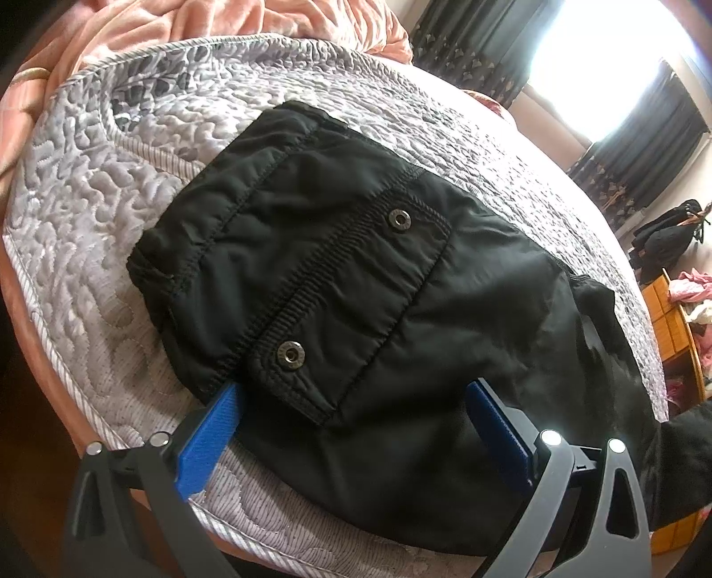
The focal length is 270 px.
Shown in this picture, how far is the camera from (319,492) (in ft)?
0.302

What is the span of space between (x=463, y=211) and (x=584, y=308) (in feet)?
0.491

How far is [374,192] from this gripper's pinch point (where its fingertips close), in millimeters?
92

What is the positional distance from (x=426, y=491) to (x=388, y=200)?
0.140 meters

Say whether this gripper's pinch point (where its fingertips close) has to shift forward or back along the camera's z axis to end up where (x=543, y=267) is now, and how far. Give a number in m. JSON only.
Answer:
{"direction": "forward", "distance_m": 0.033}

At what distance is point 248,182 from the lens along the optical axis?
0.115m

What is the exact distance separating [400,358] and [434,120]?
42.9 centimetres

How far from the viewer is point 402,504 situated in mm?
93

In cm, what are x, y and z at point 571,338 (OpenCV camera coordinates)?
(14.9, 2.4, 14.4)

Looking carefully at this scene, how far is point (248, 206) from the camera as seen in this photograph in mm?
112

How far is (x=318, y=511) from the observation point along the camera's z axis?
0.096 metres

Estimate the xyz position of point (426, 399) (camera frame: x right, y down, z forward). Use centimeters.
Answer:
(3.1, 4.2, 11.2)

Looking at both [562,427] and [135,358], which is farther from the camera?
[562,427]

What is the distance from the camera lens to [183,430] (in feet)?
0.225

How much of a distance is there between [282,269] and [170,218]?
0.059 metres

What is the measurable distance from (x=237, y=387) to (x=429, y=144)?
329 millimetres

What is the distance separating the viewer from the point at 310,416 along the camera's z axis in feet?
0.324

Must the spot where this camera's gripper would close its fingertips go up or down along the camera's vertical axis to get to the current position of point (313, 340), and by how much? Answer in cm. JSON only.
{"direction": "up", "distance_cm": 2.0}

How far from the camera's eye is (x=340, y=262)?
11.9cm

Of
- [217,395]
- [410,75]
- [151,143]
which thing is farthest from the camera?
[410,75]

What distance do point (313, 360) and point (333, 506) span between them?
0.208 feet

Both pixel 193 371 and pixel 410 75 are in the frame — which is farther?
pixel 410 75

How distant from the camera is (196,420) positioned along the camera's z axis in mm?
74

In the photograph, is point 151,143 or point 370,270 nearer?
point 370,270

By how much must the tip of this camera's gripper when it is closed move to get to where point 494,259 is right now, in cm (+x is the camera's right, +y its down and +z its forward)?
(8.3, -6.0, 1.5)

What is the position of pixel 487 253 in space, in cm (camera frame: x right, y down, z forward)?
(7.7, -2.9, 14.5)

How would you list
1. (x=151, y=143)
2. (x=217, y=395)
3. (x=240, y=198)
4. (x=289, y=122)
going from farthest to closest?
(x=151, y=143)
(x=289, y=122)
(x=240, y=198)
(x=217, y=395)
